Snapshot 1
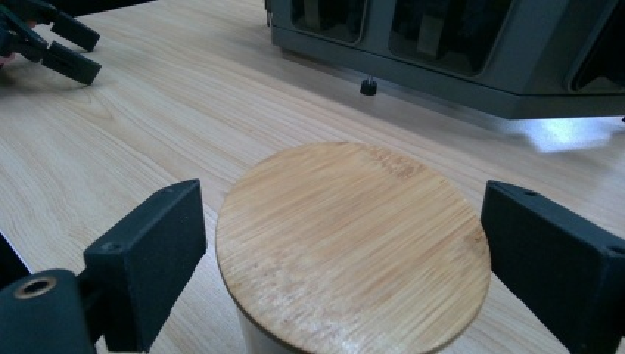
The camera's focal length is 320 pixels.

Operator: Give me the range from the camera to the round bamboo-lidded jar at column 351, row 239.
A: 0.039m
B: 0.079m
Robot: B
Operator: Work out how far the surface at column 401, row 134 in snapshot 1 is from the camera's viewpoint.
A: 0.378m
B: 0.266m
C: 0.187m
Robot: B
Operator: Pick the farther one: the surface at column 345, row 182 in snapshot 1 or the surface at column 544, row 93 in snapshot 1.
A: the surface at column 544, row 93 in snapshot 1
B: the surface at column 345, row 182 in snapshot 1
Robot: A
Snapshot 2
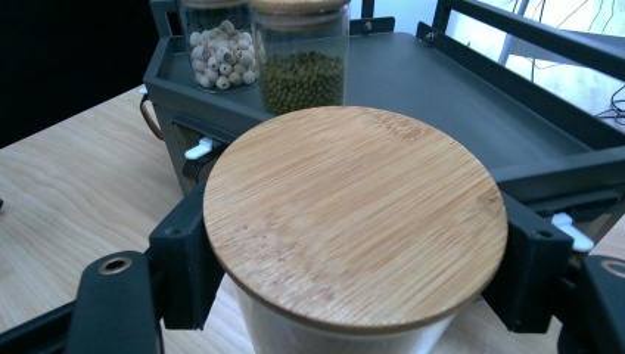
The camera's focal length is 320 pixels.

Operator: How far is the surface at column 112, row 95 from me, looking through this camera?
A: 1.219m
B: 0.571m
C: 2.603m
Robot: A
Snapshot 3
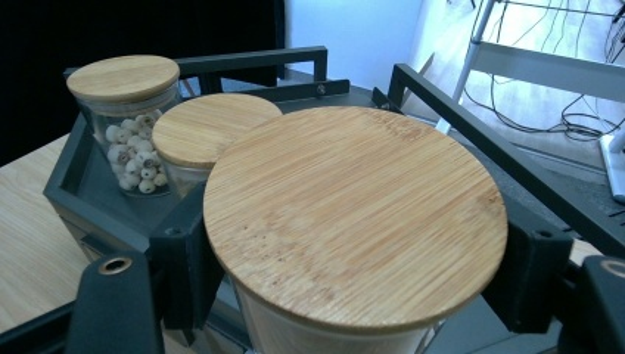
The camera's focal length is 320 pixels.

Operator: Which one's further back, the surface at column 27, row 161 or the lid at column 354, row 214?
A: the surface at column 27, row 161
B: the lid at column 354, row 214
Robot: A
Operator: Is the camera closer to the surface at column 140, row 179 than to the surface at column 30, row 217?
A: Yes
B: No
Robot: A
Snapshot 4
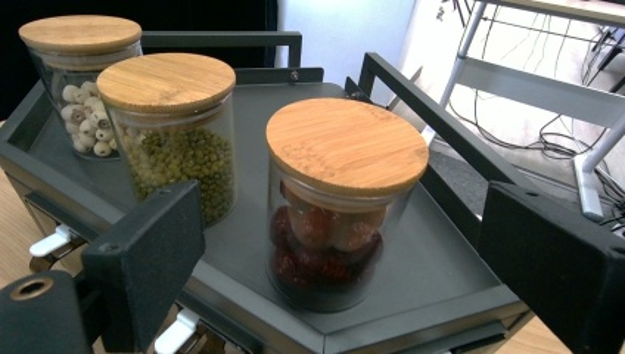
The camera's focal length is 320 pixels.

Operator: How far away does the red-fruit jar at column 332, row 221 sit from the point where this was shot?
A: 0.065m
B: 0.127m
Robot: B
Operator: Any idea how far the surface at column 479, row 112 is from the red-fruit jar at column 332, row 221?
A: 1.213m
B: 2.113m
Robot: B
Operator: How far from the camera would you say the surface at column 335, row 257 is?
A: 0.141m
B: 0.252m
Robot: A
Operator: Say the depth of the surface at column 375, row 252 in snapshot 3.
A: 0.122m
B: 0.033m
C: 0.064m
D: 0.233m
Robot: C
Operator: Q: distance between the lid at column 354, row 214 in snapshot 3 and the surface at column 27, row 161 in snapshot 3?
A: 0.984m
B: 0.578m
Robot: B
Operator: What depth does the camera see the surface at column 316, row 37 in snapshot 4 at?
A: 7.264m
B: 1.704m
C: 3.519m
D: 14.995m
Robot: B
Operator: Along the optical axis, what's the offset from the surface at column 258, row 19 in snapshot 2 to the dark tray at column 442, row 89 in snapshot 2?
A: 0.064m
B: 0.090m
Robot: B
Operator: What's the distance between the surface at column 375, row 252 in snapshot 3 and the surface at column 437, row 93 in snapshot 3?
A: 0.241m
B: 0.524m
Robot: A
